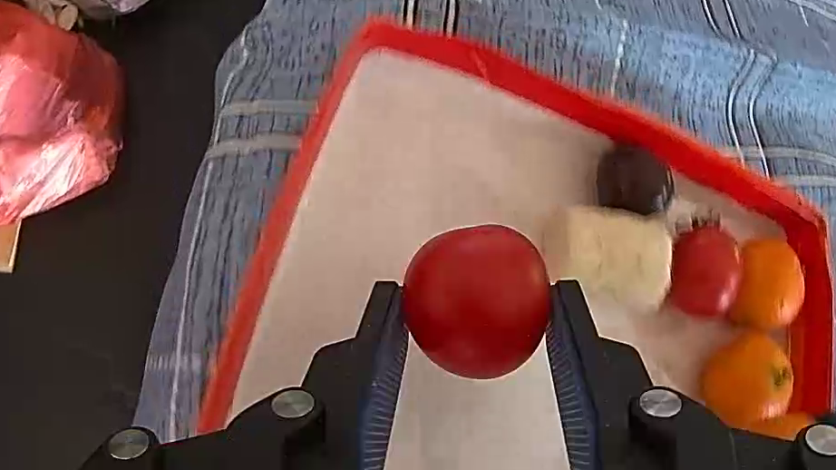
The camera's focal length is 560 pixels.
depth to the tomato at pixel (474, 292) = 0.11 m.
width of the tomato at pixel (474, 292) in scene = 0.03 m.
